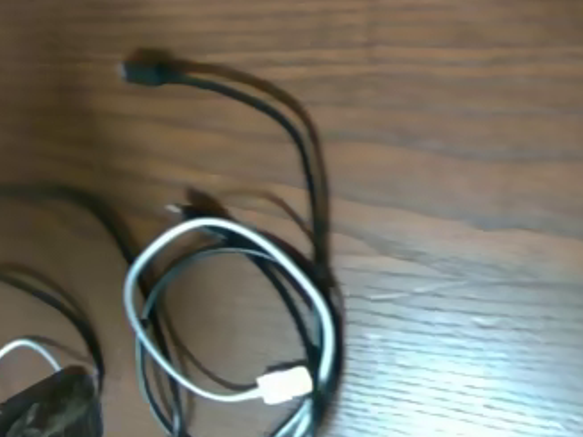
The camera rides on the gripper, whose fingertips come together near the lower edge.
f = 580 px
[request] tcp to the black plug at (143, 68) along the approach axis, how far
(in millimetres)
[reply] Approximately 199 millimetres.
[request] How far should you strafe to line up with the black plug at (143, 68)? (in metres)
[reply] 0.108 metres left.
